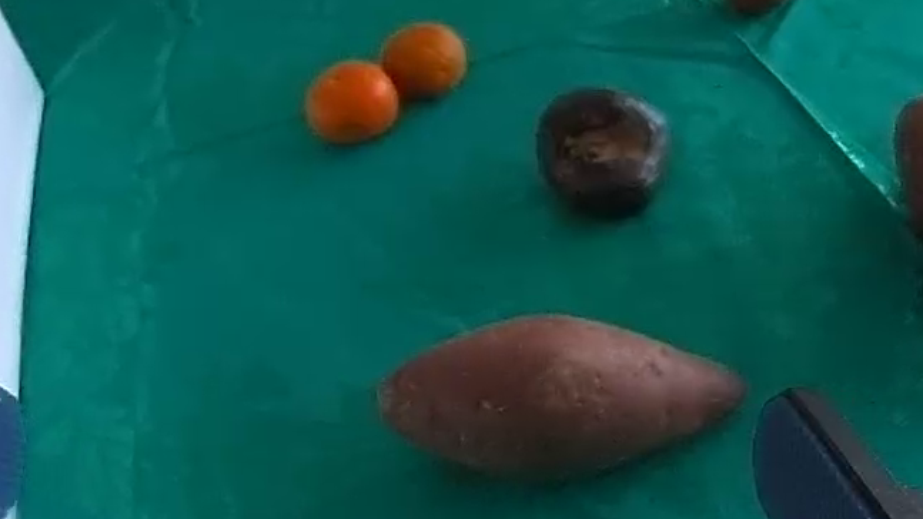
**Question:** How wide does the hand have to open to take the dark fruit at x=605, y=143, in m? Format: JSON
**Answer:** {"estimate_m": 0.041}

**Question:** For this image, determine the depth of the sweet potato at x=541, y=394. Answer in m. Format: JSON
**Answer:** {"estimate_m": 0.186}

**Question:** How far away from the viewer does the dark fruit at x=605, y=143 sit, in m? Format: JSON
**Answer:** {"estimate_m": 0.265}

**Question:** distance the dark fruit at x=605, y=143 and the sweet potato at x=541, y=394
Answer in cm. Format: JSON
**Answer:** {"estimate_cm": 10.1}

